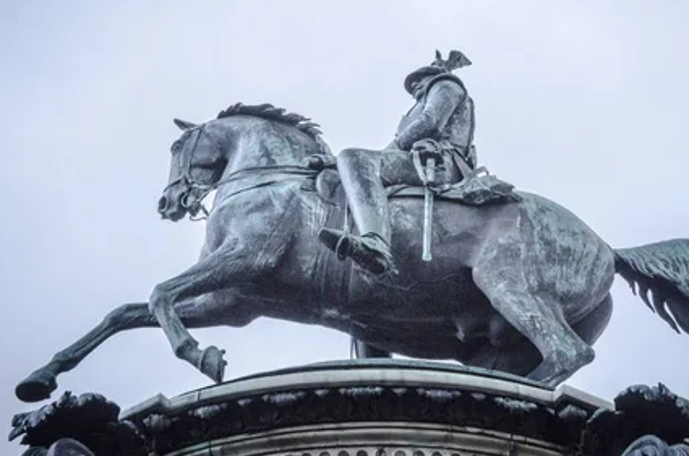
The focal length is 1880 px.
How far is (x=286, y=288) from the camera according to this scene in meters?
14.8

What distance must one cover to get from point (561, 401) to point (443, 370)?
79cm

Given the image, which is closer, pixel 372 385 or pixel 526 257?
pixel 372 385

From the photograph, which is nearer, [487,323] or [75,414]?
[75,414]

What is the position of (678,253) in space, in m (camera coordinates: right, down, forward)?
(2.79, 0.22, 15.67)

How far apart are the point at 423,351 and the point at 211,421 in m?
3.25

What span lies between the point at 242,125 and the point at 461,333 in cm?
307

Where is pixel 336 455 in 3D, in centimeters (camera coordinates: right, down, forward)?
(-5, 143, 1187)

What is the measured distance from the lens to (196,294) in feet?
48.1

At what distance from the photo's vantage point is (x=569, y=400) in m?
12.1

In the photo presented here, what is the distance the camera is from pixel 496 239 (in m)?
14.6

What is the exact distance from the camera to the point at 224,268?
14.6 m

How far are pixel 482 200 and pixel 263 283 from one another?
184 centimetres

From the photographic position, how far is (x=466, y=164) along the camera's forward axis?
1569 cm

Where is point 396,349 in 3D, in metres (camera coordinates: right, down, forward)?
(0.41, 0.97, 15.06)

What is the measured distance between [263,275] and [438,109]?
2357 mm

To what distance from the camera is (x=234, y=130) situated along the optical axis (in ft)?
54.4

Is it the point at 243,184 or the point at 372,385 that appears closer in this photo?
the point at 372,385

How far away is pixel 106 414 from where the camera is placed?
1195 cm

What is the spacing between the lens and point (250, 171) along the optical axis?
1573 centimetres

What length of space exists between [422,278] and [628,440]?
295 cm
